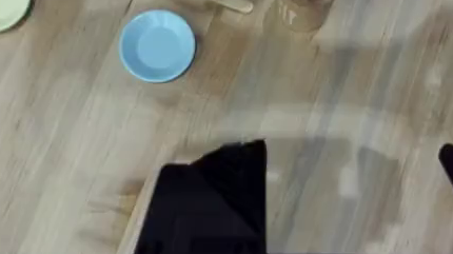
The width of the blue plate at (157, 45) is 8 cm.
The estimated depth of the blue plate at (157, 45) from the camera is 41 cm.
